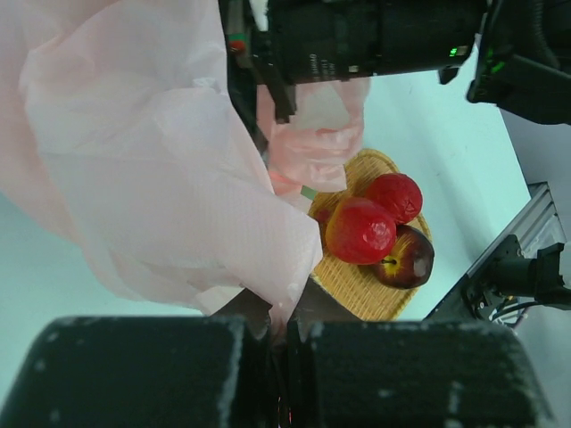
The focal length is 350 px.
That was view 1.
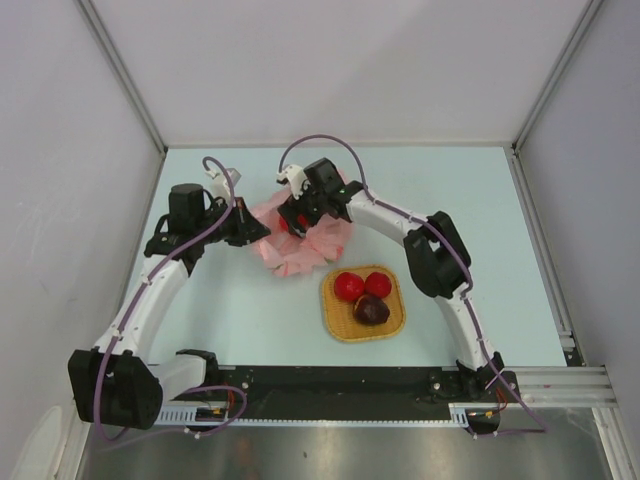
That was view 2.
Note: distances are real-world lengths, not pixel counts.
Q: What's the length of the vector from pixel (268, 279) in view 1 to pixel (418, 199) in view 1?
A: My estimate is 13.8 inches.
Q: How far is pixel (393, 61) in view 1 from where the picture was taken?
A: Somewhere near 7.8 inches.
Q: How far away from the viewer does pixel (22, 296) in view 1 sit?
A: About 9.7 inches from the camera.
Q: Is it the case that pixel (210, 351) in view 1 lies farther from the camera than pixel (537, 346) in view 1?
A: no
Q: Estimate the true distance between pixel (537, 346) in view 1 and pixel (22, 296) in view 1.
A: About 31.6 inches apart.
